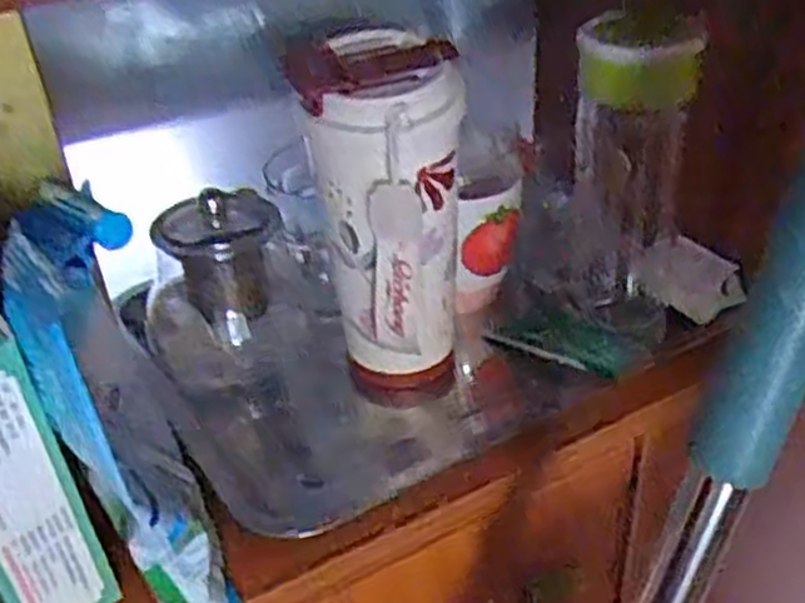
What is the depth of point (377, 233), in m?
0.501
